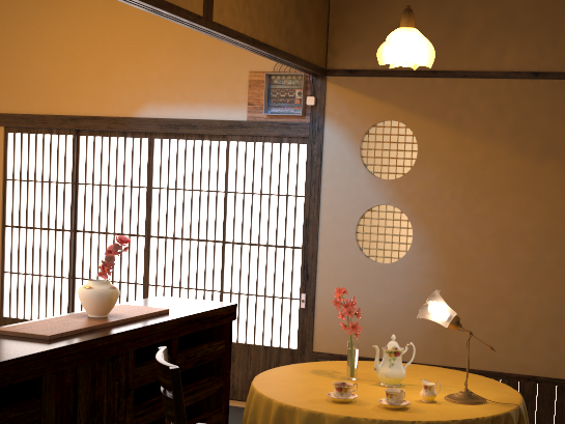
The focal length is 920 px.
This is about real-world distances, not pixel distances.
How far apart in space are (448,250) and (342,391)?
8.20 feet

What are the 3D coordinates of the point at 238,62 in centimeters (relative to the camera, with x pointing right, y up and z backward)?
(-32, 110, -691)

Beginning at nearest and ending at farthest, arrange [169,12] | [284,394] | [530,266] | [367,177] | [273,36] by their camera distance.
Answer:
[284,394], [169,12], [273,36], [530,266], [367,177]

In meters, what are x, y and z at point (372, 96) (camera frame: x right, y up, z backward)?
(0.64, 0.81, -6.53)

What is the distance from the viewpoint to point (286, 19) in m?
5.91

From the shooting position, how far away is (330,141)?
21.8 feet

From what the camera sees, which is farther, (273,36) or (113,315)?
(273,36)

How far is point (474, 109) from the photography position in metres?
6.26

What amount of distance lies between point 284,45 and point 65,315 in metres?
2.43

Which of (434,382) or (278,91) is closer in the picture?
(434,382)

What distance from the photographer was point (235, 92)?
692cm

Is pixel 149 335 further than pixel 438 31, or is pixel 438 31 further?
pixel 438 31

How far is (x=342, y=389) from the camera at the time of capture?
4052mm

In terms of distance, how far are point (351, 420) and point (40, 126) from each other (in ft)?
15.1

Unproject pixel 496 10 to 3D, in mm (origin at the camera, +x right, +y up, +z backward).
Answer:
(1446, 1360, -6202)

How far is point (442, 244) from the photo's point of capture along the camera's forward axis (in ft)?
20.8

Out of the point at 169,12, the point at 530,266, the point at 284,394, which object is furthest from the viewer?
the point at 530,266

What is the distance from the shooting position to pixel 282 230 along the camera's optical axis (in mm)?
8693

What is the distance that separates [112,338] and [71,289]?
12.0 feet

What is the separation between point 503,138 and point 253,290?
3.41 metres

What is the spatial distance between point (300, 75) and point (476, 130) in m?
1.35

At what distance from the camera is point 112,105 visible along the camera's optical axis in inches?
288

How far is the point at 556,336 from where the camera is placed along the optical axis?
19.9 ft
